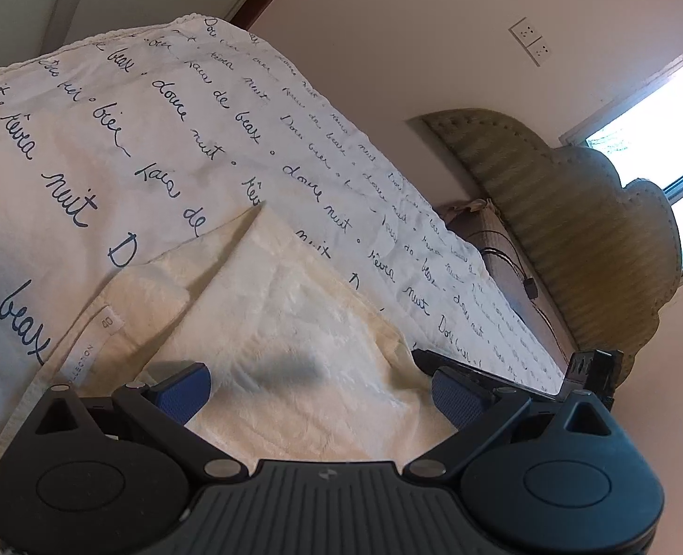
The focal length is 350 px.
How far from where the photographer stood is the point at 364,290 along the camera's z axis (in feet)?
1.113

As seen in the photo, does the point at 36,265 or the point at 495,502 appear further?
the point at 36,265

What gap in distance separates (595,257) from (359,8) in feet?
4.683

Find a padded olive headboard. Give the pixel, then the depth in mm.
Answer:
[565, 215], 1233 mm

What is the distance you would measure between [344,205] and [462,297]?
24.0 centimetres

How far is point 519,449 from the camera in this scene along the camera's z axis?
6.2cm

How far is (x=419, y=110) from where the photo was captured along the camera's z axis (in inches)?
46.75

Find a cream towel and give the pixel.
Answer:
(284, 318)

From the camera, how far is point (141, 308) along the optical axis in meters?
0.168

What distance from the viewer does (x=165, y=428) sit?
0.235 ft

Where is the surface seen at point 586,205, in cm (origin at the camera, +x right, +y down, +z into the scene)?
(102.3, -30.4, 117.7)

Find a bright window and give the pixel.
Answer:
(658, 126)

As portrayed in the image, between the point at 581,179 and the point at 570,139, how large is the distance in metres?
0.166

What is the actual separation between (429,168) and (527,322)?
70.3cm

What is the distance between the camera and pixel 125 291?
0.542 feet

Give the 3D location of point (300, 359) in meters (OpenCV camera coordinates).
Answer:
(-0.026, 0.051, 0.215)

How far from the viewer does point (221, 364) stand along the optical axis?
0.590ft

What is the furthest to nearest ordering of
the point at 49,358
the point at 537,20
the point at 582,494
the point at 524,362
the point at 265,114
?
the point at 537,20 > the point at 524,362 > the point at 265,114 > the point at 49,358 > the point at 582,494

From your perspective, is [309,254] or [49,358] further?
[309,254]

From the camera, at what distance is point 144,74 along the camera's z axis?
0.240 meters

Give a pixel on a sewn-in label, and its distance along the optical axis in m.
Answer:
(92, 341), 0.141 m

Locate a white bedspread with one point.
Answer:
(97, 126)
